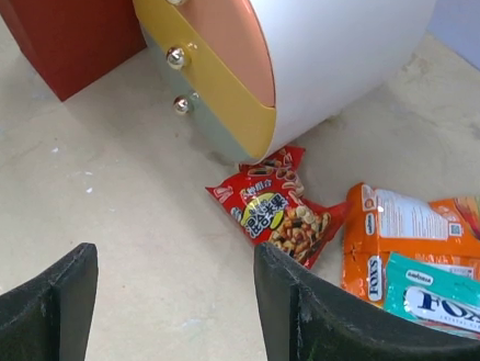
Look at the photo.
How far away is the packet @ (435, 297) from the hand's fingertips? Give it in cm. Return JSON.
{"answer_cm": 35}
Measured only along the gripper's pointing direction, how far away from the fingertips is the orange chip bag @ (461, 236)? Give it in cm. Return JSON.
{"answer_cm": 15}
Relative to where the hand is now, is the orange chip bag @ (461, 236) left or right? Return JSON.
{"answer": "right"}
